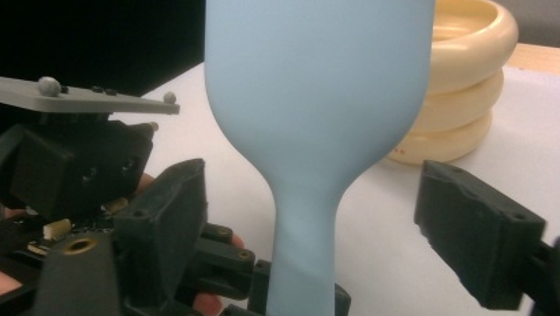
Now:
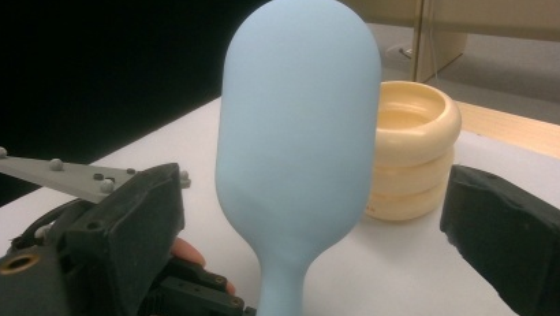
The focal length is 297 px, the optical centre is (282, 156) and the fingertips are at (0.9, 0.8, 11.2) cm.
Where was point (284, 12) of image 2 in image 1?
out of view
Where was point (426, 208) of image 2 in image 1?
[467, 147]
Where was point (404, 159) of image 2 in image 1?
[444, 82]
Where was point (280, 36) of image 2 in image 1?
out of view
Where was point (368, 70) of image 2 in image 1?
out of view
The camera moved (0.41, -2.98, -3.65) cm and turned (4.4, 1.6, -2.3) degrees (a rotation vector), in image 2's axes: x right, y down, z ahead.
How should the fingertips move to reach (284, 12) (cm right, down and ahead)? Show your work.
Match in image 1: out of view, so can't triangulate
Depth ≈ 12.4 cm
Right of the camera = (x − centre x) × depth ÷ focal length = (284 − 282) × 12.4 ÷ 297 = 0.1 cm
Down from the camera = (y − centre y) × depth ÷ focal length = (12 − 156) × 12.4 ÷ 297 = -6.0 cm
Offset = (right, down, depth) − fingertips = (0.1, -6.0, 12.4) − (0.9, 0.8, 11.2) = (-0.8, -6.8, 1.2) cm
If I closed now, would that point be between the fingertips? no
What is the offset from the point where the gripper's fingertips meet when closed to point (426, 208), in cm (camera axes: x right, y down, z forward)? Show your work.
Match in image 1: (467, 147)
Lens distortion: small
With the camera's turn undone = (467, 147) rotated by (-4.4, -1.6, 2.3) degrees = (456, 177)
Disparity in y = 177 − 208 = -31 px
Pixels from centre = 177 − 156 = 21 px
Depth = (focal length × move down − pixels from centre × move ahead) ÷ disparity = (297 × (-2.98) − 21 × (-3.65)) ÷ (-31) = (-885.06 − (-76.65)) ÷ (-31) = -808.41 ÷ (-31) = 26.1 cm
Right of the camera = (x − centre x) × depth ÷ focal length = (426 − 282) × 26.1 ÷ 297 = 12.7 cm
Down from the camera = (y − centre y) × depth ÷ focal length = (208 − 156) × 26.1 ÷ 297 = 4.6 cm
Offset = (right, down, depth) − fingertips = (12.7, 4.6, 26.1) − (0.9, 0.8, 11.2) = (11.8, 3.8, 14.9) cm
If I closed now, would that point be between the fingertips? no
